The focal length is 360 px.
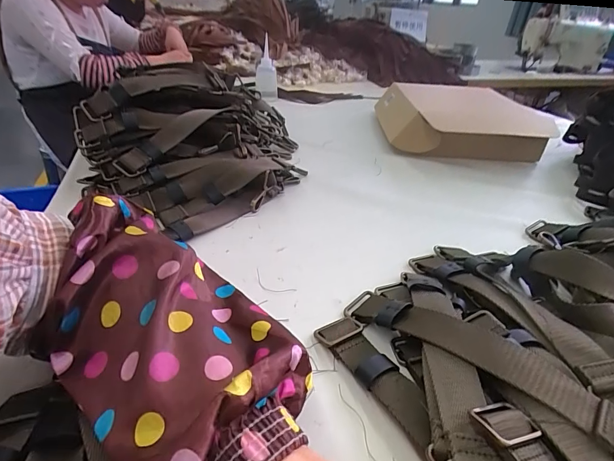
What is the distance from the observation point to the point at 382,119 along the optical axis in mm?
871

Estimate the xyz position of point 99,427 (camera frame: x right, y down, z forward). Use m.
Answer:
(-0.122, 0.115, 0.212)

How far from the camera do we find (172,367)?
0.22 metres

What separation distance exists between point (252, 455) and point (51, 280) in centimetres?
18.2

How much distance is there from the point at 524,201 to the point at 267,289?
0.46m

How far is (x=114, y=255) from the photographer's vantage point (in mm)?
258

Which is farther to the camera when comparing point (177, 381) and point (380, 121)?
point (380, 121)

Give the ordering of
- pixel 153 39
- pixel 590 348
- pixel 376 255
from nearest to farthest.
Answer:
pixel 590 348
pixel 376 255
pixel 153 39

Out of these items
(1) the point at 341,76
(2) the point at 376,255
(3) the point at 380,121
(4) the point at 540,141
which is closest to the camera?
(2) the point at 376,255

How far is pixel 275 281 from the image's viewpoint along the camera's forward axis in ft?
1.33

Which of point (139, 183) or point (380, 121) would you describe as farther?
point (380, 121)

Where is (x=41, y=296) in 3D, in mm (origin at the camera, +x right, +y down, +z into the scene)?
(-183, 46, 250)

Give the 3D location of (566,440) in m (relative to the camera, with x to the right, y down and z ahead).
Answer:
(0.164, 0.132, 0.228)

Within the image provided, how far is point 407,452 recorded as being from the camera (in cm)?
26.1

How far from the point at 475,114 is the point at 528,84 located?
1.09 meters

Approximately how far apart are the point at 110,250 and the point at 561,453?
32.3 cm

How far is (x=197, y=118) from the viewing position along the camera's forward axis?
1.817ft

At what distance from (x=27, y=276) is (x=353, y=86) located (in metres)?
1.25

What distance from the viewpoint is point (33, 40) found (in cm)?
109.6

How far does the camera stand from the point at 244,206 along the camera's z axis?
52.2 cm

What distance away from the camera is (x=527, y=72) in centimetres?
161.1

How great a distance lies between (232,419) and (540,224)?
506 mm

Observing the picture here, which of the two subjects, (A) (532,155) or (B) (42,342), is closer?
(B) (42,342)
